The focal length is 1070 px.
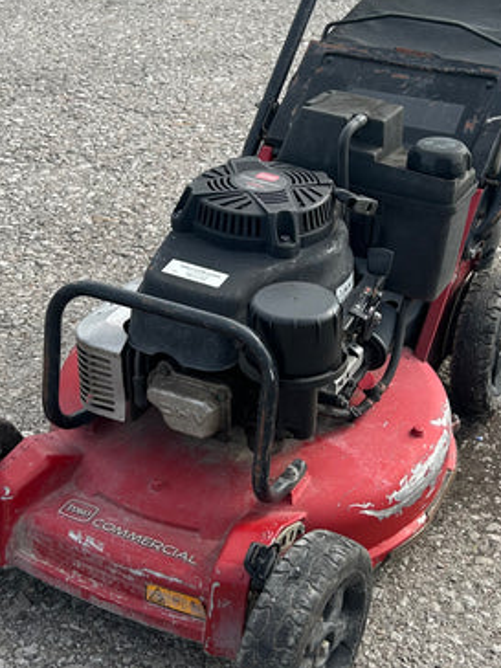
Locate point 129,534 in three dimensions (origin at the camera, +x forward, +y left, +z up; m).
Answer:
(2.45, 0.27, -0.45)

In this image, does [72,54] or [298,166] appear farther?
[72,54]

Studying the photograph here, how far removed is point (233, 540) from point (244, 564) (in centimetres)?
10

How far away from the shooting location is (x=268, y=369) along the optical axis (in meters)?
2.18

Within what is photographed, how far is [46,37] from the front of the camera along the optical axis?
22.0 ft

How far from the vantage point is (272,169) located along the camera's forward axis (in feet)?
8.70

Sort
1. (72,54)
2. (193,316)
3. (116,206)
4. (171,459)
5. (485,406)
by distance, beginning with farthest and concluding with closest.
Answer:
(72,54)
(116,206)
(485,406)
(171,459)
(193,316)

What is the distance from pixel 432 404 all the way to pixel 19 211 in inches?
97.0

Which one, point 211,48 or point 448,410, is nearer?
point 448,410

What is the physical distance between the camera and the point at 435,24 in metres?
3.50

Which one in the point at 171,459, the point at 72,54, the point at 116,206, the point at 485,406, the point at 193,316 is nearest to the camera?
the point at 193,316

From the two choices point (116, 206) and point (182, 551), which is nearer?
point (182, 551)

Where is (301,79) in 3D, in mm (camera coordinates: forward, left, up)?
(3432, -165, 817)

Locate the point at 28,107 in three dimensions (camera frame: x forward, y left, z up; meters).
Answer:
(5.72, 1.17, 1.19)

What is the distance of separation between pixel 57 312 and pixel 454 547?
1.28 metres

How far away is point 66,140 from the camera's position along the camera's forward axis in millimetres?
5335

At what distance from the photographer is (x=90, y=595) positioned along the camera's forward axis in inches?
97.0

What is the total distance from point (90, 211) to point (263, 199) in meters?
2.32

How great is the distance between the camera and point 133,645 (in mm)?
2621

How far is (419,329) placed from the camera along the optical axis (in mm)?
3098

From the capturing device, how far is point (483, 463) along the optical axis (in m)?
3.25

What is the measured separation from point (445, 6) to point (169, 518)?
220 centimetres

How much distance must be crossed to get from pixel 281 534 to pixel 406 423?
0.56 m
